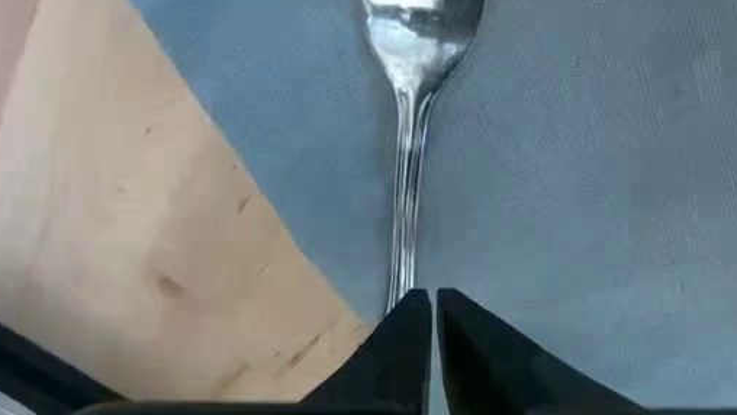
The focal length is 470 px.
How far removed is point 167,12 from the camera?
121mm

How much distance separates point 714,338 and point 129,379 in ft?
0.663

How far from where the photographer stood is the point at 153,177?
14.0 cm

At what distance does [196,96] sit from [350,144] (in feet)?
0.143

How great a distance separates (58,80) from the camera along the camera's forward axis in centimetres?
13.3

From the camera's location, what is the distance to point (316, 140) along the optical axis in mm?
129

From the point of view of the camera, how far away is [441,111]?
12.0cm

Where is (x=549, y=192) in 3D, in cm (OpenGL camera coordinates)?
(5.0, 0.4, -12.8)

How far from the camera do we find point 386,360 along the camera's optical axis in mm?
68

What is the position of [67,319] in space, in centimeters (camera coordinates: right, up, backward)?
(-10.8, -4.1, -16.8)

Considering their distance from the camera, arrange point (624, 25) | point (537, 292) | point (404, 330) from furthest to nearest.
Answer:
point (537, 292), point (624, 25), point (404, 330)

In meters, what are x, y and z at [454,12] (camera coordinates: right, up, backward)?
(0.019, 0.043, -0.106)

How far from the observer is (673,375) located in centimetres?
14.6

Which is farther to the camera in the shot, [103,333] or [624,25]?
[103,333]

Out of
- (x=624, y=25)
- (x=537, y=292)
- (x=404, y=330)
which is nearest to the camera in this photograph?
(x=404, y=330)

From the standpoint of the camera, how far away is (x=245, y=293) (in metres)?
0.152

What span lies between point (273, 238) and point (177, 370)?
0.071 metres

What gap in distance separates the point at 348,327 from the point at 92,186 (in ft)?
0.298

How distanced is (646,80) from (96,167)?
0.498 feet

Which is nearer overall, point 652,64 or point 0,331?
point 652,64

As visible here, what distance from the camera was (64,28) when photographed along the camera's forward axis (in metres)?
0.128

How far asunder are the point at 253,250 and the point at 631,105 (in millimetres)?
112

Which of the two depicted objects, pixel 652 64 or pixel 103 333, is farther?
pixel 103 333
